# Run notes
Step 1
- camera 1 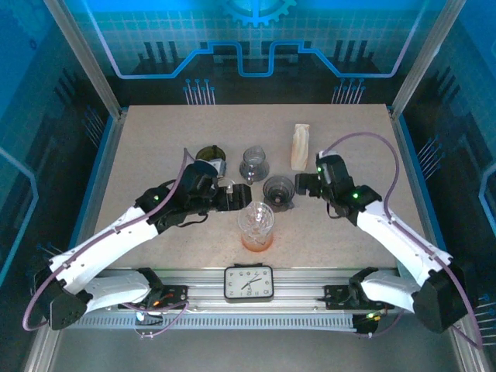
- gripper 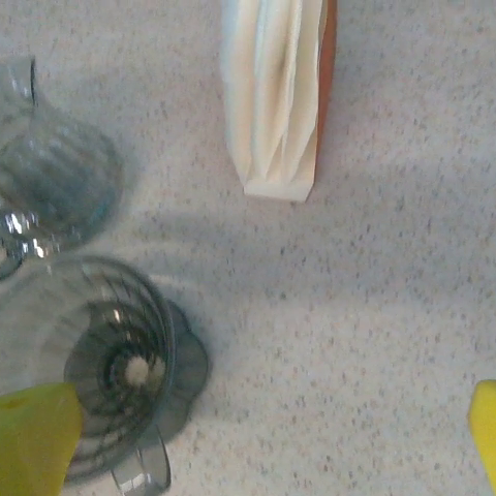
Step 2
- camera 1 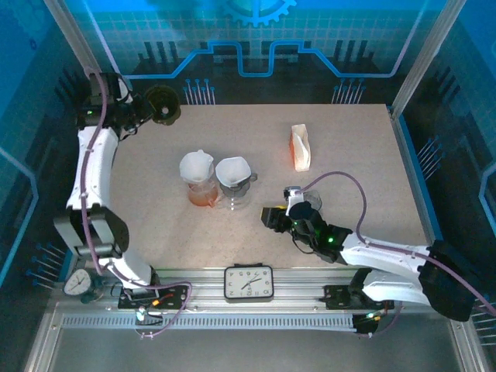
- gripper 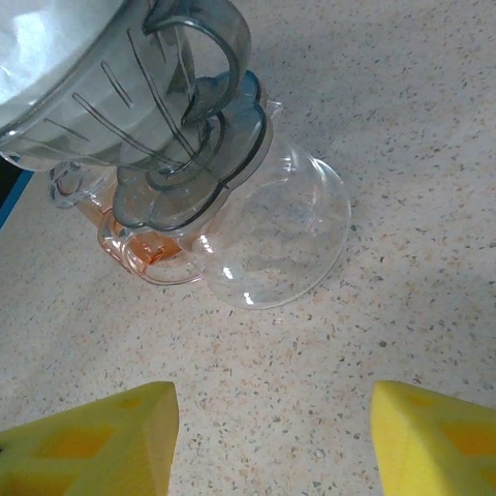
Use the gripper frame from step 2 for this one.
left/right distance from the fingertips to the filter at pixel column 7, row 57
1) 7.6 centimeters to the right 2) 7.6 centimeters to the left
2
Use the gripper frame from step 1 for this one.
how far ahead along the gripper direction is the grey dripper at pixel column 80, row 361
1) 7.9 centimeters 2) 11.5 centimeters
2
